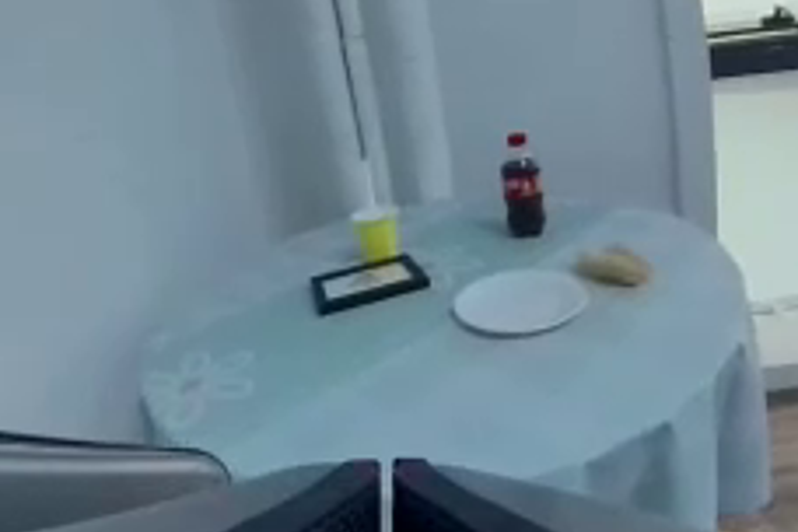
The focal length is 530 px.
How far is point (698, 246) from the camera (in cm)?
63.9
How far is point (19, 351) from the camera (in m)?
0.641
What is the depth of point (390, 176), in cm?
115.6
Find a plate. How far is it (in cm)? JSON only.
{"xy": [516, 302], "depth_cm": 59.5}
